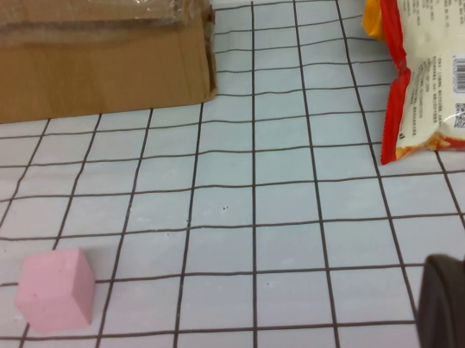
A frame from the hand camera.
For a two-finger grasp, how wide is the pink block near (54, 300), in meters? Answer in JSON. Answer: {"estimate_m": 0.049}
distance the pink block near (54, 300) and the red-edged white snack packet near (458, 48)
Use meters. Answer in JSON. Answer: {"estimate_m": 0.333}
distance from camera to the pink block near (54, 300), in meters? Answer in JSON. Answer: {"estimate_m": 0.315}
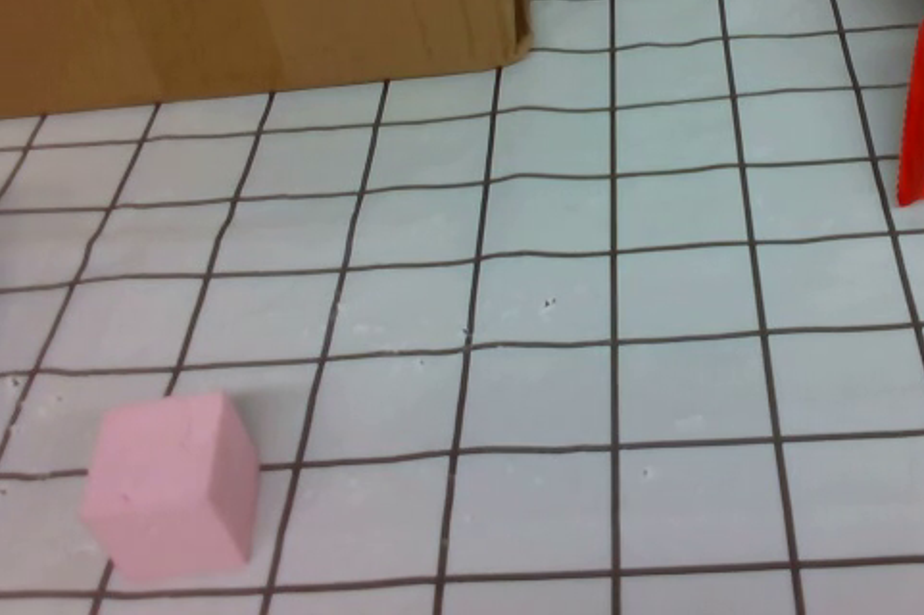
distance from camera to the pink block near (170, 508), in meters? Answer in JSON. Answer: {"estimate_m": 0.315}
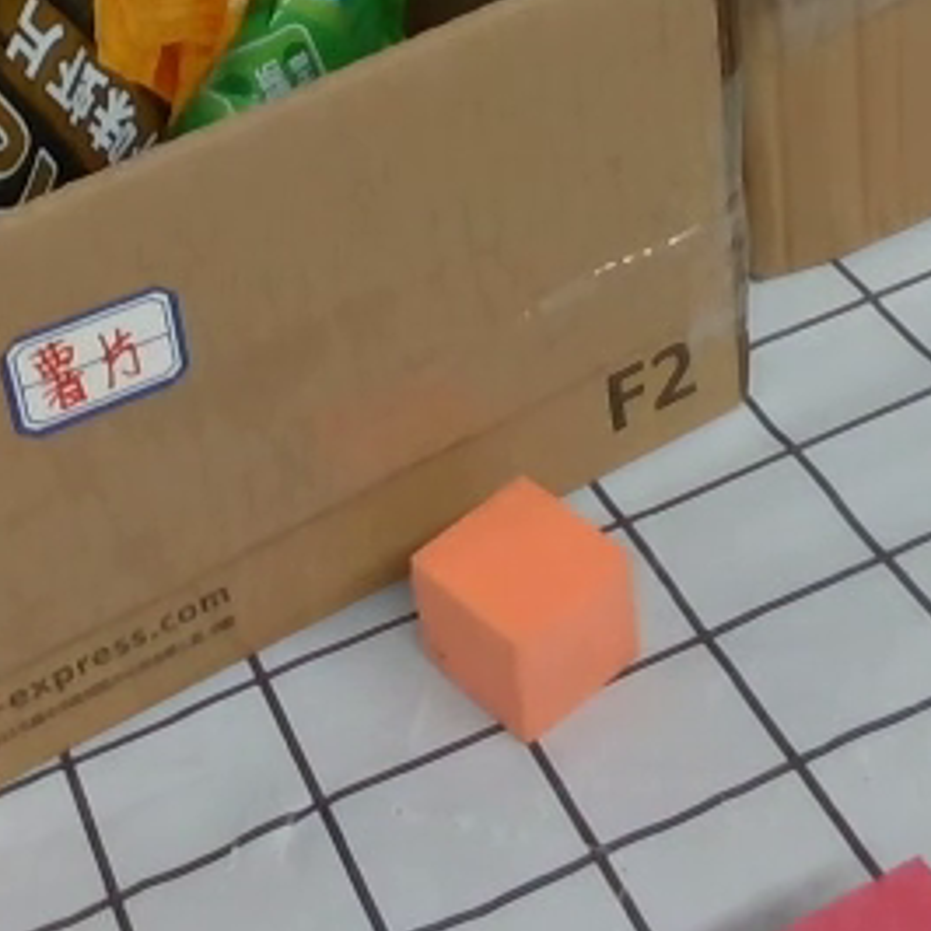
distance from camera to the pink block near (904, 904), in meters? Answer in JSON. Answer: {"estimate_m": 0.395}
